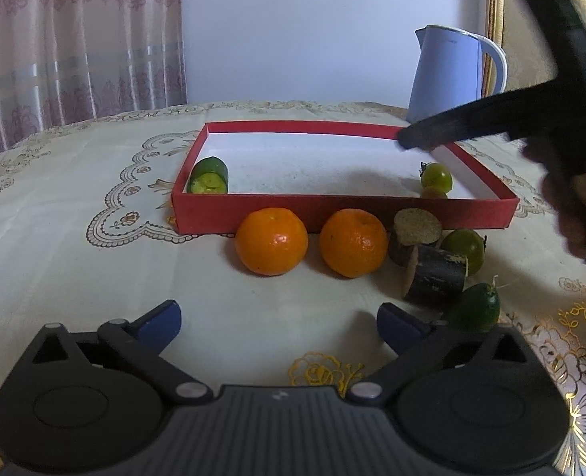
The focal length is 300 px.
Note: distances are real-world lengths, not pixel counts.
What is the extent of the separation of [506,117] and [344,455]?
0.158 m

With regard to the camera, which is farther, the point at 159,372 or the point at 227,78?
the point at 227,78

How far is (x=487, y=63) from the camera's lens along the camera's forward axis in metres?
0.747

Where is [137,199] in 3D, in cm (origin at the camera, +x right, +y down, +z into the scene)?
(-14.5, -3.5, 25.0)

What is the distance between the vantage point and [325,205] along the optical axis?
205 millimetres

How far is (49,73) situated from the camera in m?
0.562

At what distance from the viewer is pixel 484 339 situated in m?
0.076

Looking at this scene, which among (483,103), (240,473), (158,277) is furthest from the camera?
(158,277)

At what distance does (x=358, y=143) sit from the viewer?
37.2cm

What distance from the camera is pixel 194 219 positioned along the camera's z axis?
204mm

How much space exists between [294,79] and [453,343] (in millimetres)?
1221

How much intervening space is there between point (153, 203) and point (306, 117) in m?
0.364

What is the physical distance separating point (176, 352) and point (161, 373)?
0.078 metres

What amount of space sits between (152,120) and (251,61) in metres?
0.787

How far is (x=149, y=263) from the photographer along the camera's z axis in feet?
0.610

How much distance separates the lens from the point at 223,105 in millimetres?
564

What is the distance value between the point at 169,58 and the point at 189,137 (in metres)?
1.014

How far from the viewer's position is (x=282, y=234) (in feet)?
0.566

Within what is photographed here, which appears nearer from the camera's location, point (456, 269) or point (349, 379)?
point (349, 379)

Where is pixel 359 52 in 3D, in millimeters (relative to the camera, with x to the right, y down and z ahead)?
(266, -719, 980)

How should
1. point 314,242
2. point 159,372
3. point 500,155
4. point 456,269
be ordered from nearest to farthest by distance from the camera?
point 159,372
point 456,269
point 314,242
point 500,155

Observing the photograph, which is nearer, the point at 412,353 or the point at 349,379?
the point at 412,353

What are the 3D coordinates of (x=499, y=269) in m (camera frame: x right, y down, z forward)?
(0.170, 0.026, 0.201)
